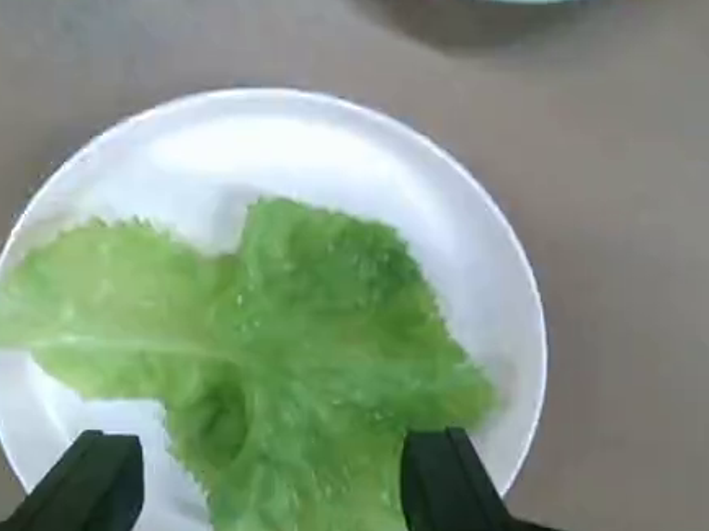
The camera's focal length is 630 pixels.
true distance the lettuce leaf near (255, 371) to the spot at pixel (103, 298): 5.4 centimetres
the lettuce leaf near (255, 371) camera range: 20.8 centimetres
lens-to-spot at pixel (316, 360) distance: 21.2 centimetres
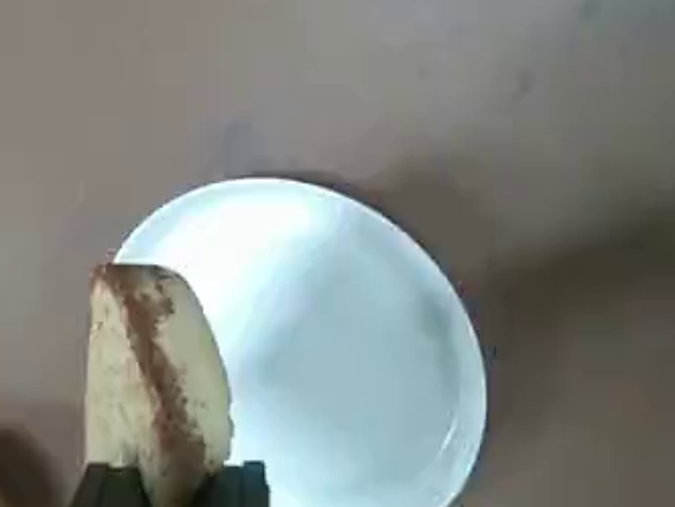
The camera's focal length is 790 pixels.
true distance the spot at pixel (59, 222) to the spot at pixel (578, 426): 25.9 centimetres
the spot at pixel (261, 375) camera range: 37.4 centimetres
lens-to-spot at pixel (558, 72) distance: 30.8 centimetres
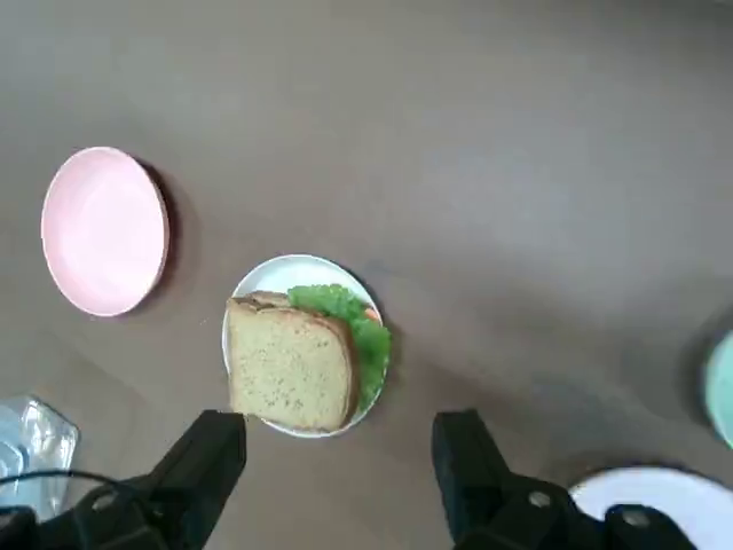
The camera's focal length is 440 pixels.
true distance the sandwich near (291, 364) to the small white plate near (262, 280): 10.9 centimetres
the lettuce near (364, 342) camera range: 39.4 centimetres
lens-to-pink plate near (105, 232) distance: 54.6 centimetres
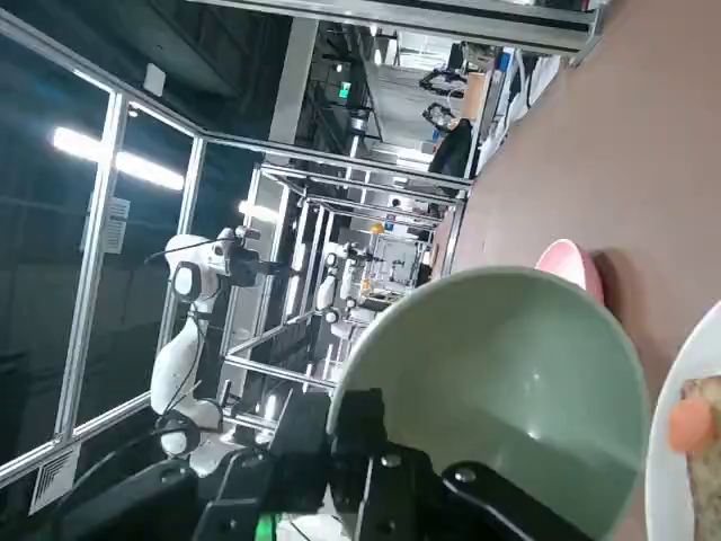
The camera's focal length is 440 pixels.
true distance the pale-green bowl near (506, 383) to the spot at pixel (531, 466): 3.2 centimetres
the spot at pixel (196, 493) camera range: 9.9 centimetres
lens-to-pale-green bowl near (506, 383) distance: 17.4 centimetres
